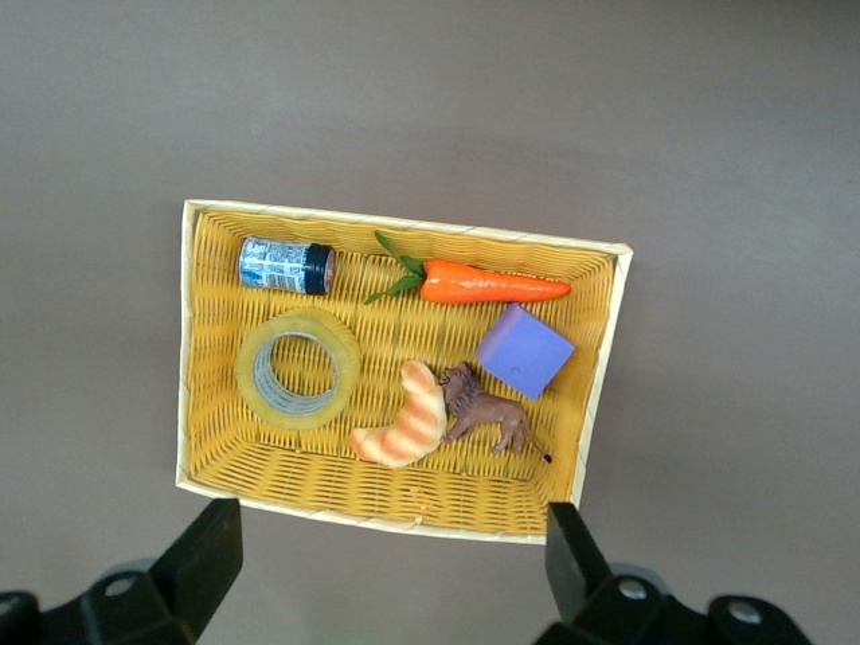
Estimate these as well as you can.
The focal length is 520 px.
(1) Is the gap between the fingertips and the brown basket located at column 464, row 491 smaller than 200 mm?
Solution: No
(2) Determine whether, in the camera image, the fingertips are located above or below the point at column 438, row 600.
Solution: Above
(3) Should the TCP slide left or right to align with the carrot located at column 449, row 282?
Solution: Right
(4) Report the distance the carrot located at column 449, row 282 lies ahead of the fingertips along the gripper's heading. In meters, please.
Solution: 0.327 m
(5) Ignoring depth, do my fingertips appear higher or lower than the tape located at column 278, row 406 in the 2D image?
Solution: Lower
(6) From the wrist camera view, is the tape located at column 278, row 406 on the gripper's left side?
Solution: Yes
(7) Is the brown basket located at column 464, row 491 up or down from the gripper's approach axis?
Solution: Down
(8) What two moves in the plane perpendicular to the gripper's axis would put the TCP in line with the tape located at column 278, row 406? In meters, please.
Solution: Left: 0.135 m; down: 0.058 m
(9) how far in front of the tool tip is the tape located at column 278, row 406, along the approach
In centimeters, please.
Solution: 33.5 cm
